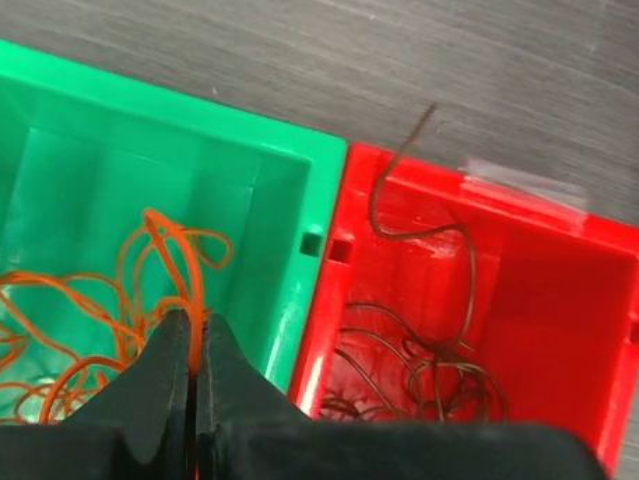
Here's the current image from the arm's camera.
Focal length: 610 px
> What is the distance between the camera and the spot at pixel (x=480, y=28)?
Roughly 301 mm.
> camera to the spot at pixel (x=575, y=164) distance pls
Roughly 316 mm.
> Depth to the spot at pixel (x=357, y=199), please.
Roughly 195 mm.
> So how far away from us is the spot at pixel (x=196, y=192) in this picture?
Roughly 253 mm.
